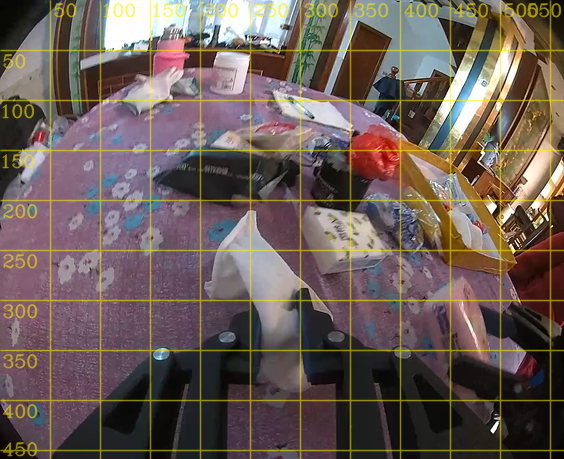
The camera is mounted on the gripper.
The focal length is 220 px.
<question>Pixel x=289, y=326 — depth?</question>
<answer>Approximately 94 mm</answer>
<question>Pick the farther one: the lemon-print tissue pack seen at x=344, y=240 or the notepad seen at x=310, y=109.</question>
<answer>The notepad</answer>
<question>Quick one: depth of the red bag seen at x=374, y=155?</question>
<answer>Approximately 172 mm</answer>
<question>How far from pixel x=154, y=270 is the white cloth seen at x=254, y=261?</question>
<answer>Approximately 87 mm</answer>
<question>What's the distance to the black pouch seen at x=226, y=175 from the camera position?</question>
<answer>Approximately 187 mm</answer>
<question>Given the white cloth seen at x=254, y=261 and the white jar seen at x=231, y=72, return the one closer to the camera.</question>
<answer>The white cloth</answer>
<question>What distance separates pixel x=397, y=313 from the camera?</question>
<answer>Approximately 169 mm</answer>
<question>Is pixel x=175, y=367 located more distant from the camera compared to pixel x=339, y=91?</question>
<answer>No</answer>
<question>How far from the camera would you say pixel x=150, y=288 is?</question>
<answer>Approximately 134 mm</answer>
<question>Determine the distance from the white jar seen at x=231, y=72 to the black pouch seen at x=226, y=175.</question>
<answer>Approximately 383 mm</answer>
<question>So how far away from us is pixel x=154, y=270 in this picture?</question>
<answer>Approximately 143 mm</answer>
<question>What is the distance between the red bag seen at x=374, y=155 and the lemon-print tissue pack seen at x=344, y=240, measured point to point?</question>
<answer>Approximately 84 mm</answer>
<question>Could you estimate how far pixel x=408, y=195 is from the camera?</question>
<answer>Approximately 255 mm</answer>
